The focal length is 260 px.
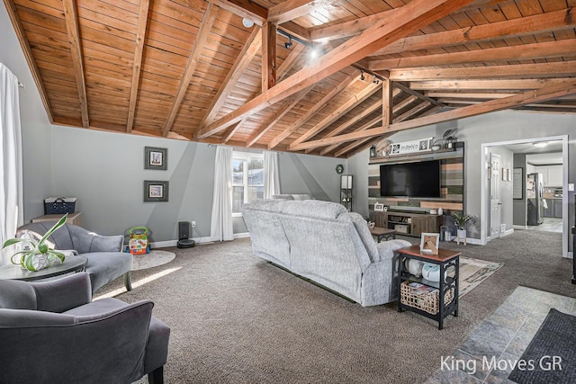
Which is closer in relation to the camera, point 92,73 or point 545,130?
point 92,73

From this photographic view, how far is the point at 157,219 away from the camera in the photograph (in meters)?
5.24

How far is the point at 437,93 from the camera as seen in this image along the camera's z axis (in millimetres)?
5414

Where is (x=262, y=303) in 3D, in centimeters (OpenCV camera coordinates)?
(-27, 117, 272)

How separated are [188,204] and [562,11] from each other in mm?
5908

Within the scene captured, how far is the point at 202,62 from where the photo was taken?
3.86 metres

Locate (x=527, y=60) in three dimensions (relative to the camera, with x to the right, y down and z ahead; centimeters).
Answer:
(297, -163, 322)

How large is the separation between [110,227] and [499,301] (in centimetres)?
589

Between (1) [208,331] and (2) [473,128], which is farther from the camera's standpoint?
(2) [473,128]

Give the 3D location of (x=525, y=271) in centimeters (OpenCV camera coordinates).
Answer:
(346, 115, 379)

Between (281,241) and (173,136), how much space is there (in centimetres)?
351

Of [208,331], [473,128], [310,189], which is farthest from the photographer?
[310,189]

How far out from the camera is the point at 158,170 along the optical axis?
526 cm

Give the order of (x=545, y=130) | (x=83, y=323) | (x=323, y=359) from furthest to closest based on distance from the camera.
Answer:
1. (x=545, y=130)
2. (x=323, y=359)
3. (x=83, y=323)

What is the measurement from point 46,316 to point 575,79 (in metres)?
5.17

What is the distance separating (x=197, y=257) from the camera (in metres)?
4.53

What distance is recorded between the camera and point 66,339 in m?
1.01

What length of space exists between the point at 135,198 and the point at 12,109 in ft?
9.33

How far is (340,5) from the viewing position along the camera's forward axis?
2848 mm

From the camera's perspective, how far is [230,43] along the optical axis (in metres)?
3.64

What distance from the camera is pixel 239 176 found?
6559mm

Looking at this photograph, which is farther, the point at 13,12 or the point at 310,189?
the point at 310,189

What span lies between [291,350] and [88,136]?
4.95 m
